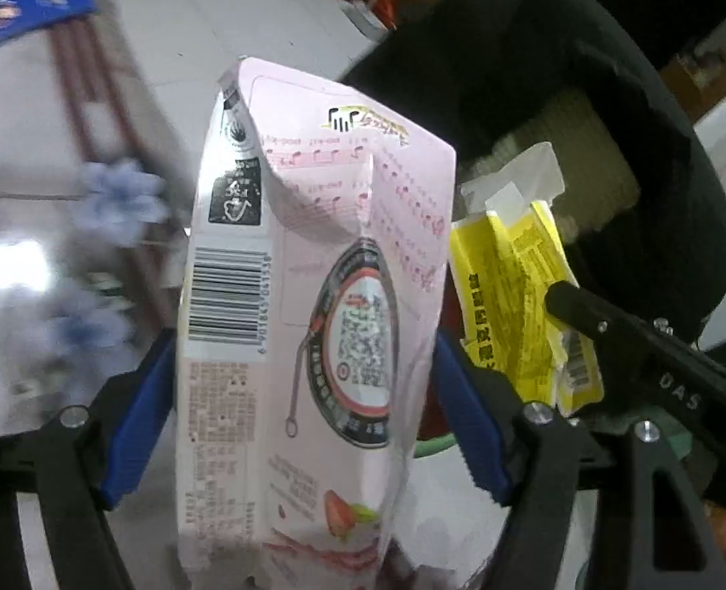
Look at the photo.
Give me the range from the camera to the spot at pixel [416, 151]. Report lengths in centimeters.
11.1
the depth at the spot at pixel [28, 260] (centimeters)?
18.0
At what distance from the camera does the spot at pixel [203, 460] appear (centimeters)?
9.3
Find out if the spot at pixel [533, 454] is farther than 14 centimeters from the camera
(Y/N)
N
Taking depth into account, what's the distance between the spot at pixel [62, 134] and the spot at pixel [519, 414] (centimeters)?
30.2
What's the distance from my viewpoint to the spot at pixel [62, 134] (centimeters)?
21.0
